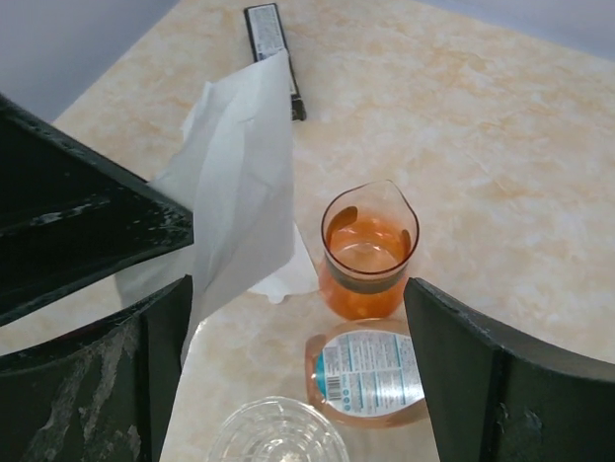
Q: Camera distance of the point at (459, 69), in millimetres? Digits only.
A: 509
Q: Camera distance of the point at (20, 148), in millimetres? Digits only.
A: 104
Q: Camera distance of the point at (570, 60), in millimetres? Digits only.
A: 500
Q: Camera distance of the point at (139, 319), in millimetres? Digits only.
A: 100
Q: Camera distance of the point at (196, 452), in millimetres? Digits only.
A: 346
Q: Camera distance of the point at (58, 426), in millimetres? Digits only.
A: 67
